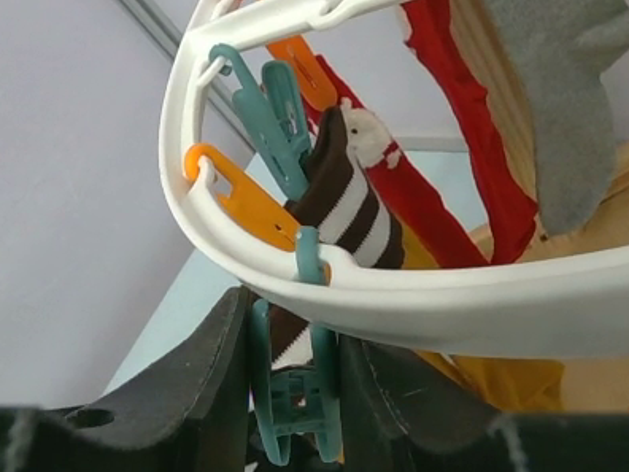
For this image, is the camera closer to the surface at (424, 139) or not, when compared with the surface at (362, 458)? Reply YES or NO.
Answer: NO
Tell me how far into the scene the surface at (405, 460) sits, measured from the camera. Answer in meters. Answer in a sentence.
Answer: The distance from the camera to the surface at (405, 460) is 0.062 m.
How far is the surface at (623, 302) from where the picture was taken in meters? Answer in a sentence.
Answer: Looking through the camera, the surface at (623, 302) is about 0.092 m away.
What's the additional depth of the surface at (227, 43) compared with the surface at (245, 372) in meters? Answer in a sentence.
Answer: The distance from the camera to the surface at (227, 43) minus the distance to the surface at (245, 372) comes out to 0.088 m.
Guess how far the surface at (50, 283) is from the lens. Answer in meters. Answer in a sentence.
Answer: The surface at (50, 283) appears at a camera distance of 0.841 m.
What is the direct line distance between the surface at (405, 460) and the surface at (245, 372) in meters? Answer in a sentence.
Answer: The surface at (405, 460) and the surface at (245, 372) are 0.062 m apart.
